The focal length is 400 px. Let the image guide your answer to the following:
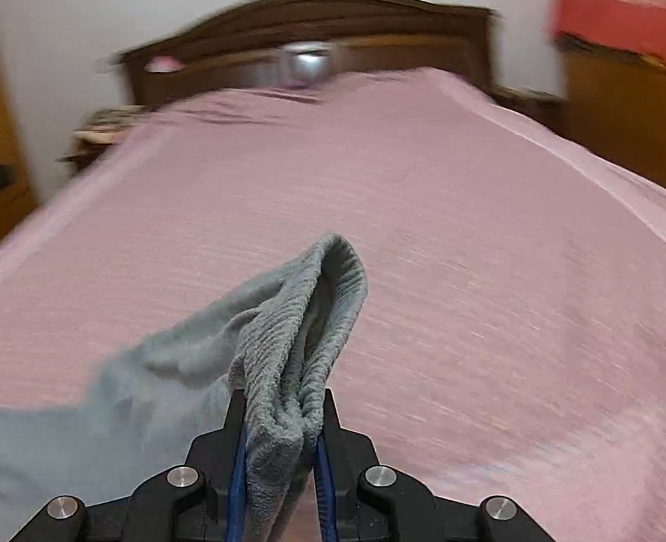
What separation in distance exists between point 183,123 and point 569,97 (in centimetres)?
233.6

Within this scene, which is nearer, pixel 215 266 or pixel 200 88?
pixel 215 266

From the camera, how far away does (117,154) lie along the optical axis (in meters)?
1.44

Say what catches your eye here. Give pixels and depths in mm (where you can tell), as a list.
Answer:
- dark wooden headboard (316, 21): 1975 mm
- pants (302, 331)

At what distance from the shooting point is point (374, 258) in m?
0.50

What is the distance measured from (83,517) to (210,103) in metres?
1.96

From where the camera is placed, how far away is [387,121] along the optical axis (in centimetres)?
118.5

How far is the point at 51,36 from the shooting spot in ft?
6.23

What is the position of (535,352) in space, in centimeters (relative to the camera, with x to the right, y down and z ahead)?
(19.2, 7.2, 33.1)

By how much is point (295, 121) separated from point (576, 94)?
1908 millimetres

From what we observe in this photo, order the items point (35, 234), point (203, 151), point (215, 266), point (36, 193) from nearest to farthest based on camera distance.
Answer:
1. point (215, 266)
2. point (35, 234)
3. point (203, 151)
4. point (36, 193)

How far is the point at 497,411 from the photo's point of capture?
28.4 cm

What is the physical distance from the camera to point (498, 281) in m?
0.43

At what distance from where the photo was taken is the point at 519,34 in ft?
6.47

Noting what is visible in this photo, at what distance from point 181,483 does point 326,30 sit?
2419 millimetres

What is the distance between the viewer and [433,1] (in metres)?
1.92

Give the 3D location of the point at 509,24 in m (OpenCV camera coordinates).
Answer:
(1.154, -1.541, 1.944)

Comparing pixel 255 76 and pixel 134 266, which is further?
pixel 255 76
